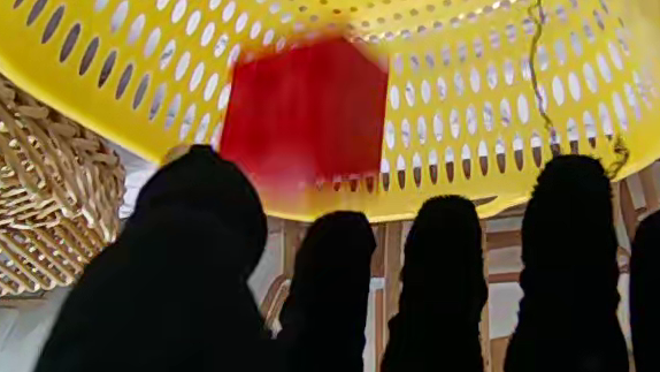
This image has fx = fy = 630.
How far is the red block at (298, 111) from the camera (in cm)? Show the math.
True size ~ 5.6 cm
Endpoints: (227, 105), (384, 120)
Size in pixels = sqrt((384 - 227)**2 + (120 - 105)**2) = 158 px
Distance = focal length * true size / size in pixels = 630 * 5.6 / 158 = 22.3 cm
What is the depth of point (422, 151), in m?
0.242
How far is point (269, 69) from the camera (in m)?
0.219
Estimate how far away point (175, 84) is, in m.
0.209
